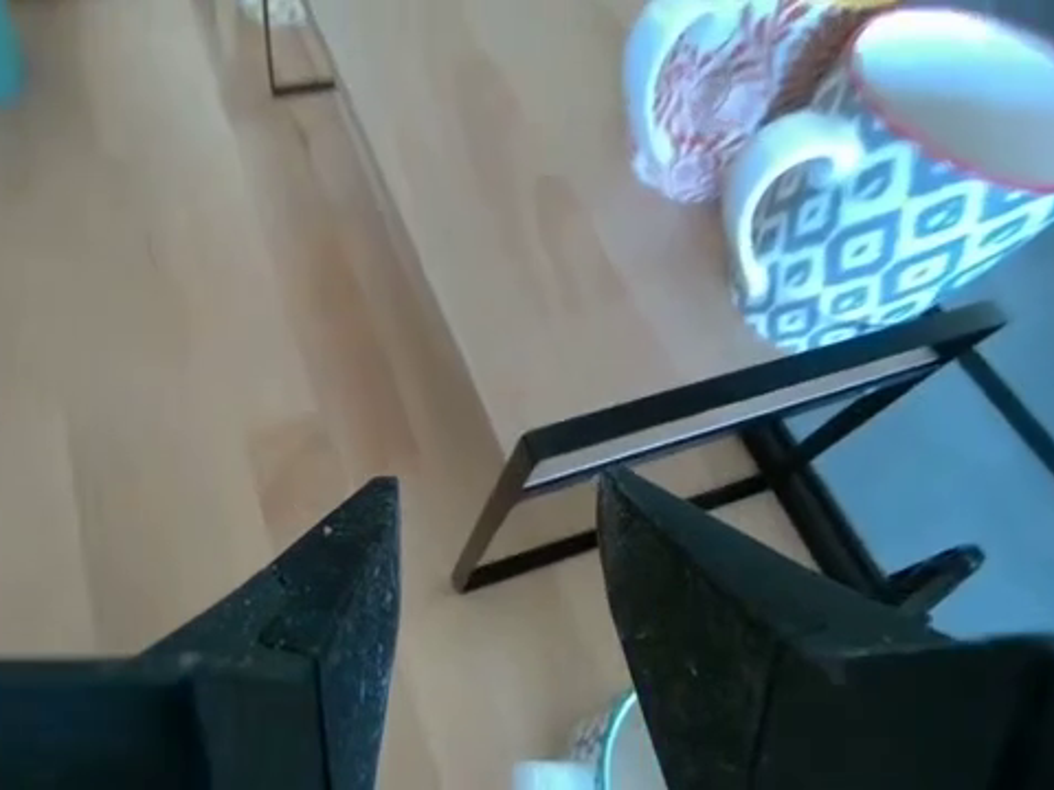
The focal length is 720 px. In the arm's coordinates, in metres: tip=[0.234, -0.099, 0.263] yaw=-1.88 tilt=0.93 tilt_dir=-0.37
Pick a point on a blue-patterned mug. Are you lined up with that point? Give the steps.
Blue-patterned mug: at (954, 141)
Going straight down, the gripper lands at: (399, 742)
Gap right in the image ~ 0.155 m
Gap up in the image ~ 0.141 m
Image right, in the arm's axes = (cos(yaw), sin(yaw)) = (cos(-1.88), sin(-1.88)) = (-0.304, -0.953)
Image up, in the arm's axes = (-sin(yaw), cos(yaw)) = (0.953, -0.304)
Move = gap right * image right + gap up * image up = 0.155 * (-0.304, -0.953) + 0.141 * (0.953, -0.304) = (0.087, -0.191) m
Goal = tip + move = (0.234, -0.099) + (0.087, -0.191) = (0.321, -0.290) m
Distance to move = sqrt(0.087**2 + (-0.191)**2) = 0.210 m
Lined up (within 0.02 m)? 0.210 >= 0.02, so no
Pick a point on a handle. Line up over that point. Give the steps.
Handle: at (811, 134)
Going straight down, the gripper lands at: (399, 742)
Gap right in the image ~ 0.111 m
Gap up in the image ~ 0.143 m
Image right, in the arm's axes = (cos(yaw), sin(yaw)) = (cos(-1.88), sin(-1.88)) = (-0.304, -0.953)
Image up, in the arm's axes = (-sin(yaw), cos(yaw)) = (0.953, -0.304)
Move = gap right * image right + gap up * image up = 0.111 * (-0.304, -0.953) + 0.143 * (0.953, -0.304) = (0.103, -0.149) m
Goal = tip + move = (0.234, -0.099) + (0.103, -0.149) = (0.337, -0.248) m
Distance to move = sqrt(0.103**2 + (-0.149)**2) = 0.181 m
Lined up to begin with (within 0.02 m)? 0.181 >= 0.02, so no
